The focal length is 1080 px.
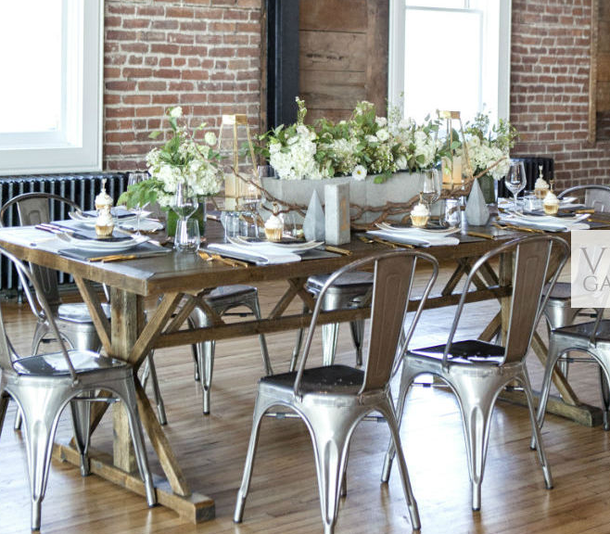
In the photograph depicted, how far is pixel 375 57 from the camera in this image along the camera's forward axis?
8491 millimetres

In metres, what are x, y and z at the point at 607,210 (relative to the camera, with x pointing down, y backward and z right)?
(-0.28, -5.47, 1.53)

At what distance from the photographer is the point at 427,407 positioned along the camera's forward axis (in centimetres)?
471

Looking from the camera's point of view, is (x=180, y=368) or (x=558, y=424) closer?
(x=558, y=424)

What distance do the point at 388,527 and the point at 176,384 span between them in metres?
1.92

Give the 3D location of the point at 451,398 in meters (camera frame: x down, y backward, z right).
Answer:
(0.59, -4.86, 0.66)

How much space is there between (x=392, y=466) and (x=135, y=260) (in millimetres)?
1212

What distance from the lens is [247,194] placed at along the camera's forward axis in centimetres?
384

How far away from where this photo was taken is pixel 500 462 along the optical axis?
13.1ft

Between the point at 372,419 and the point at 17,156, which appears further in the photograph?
the point at 17,156

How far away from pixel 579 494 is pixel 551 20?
6694 mm

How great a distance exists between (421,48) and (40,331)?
5.45 m

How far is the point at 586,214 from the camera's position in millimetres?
4616

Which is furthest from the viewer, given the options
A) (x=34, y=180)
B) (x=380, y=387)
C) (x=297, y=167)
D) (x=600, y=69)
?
(x=600, y=69)

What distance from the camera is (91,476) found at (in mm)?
3794

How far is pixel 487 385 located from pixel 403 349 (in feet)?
1.03

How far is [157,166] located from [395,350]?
41.8 inches

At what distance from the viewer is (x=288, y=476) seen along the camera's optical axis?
382cm

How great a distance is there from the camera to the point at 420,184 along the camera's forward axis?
4356mm

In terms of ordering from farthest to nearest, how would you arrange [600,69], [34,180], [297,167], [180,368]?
1. [600,69]
2. [34,180]
3. [180,368]
4. [297,167]

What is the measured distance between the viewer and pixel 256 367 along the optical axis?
541 cm

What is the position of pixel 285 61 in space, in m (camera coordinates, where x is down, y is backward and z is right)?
(-1.49, -7.90, -0.14)
